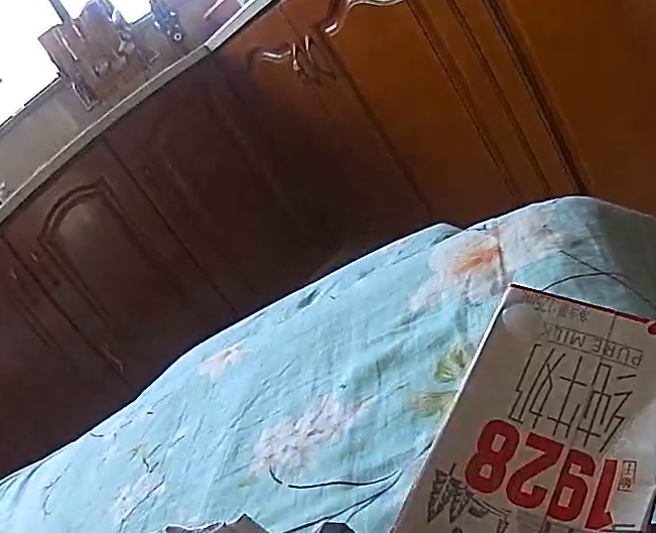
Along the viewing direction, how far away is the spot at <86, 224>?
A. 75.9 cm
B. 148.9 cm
B. 148.9 cm
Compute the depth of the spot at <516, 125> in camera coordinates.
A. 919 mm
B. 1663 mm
A. 919 mm
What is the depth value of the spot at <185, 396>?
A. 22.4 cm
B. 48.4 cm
B. 48.4 cm
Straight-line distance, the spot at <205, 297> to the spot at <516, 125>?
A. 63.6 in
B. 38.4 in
B. 38.4 in
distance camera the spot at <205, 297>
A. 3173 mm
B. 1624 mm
B. 1624 mm
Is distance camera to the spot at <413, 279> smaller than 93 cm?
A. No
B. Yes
B. Yes
